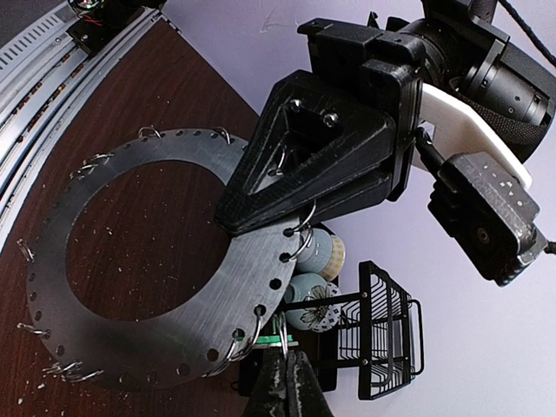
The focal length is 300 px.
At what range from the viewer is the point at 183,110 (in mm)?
526

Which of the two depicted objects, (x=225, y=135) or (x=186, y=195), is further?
(x=186, y=195)

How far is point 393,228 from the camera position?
75.9 centimetres

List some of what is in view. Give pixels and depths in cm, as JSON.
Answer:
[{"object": "disc", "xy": [174, 334], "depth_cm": 9.1}]

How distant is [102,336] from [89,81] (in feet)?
1.40

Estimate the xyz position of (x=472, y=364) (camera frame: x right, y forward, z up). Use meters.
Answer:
(0.405, 0.473, -0.337)

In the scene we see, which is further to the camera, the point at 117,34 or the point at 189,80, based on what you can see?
the point at 189,80

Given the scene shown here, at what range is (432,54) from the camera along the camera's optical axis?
0.466 feet

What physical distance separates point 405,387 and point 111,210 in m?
0.67

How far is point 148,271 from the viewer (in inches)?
15.05

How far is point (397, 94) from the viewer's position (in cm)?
10.1

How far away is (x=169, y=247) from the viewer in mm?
427

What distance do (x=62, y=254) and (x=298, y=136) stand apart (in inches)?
5.11

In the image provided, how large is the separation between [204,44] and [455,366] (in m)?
0.95

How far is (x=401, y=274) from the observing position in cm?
68.1

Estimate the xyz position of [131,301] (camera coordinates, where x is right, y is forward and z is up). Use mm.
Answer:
(-201, 346, -127)

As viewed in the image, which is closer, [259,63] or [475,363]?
[475,363]

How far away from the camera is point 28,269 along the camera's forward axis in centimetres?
10.7
